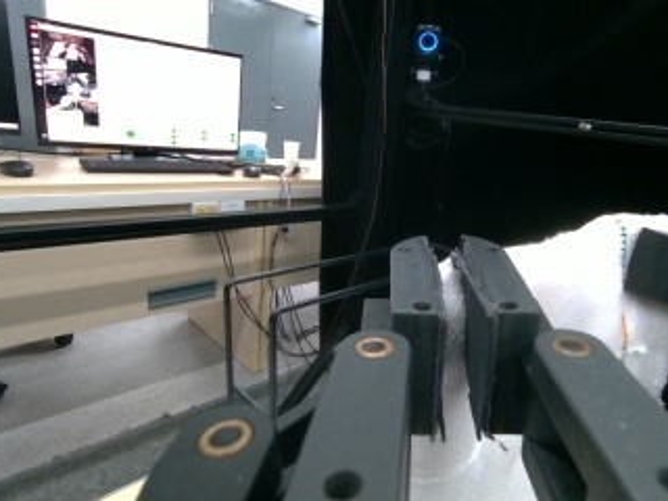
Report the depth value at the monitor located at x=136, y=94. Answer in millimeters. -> It's roughly 1471 mm from the lens.
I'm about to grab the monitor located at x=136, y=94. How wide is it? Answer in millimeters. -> Roughly 362 mm.
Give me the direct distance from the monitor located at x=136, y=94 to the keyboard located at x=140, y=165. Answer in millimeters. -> Approximately 260 mm.
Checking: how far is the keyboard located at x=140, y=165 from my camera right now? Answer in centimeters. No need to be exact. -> The keyboard located at x=140, y=165 sits about 140 cm away.
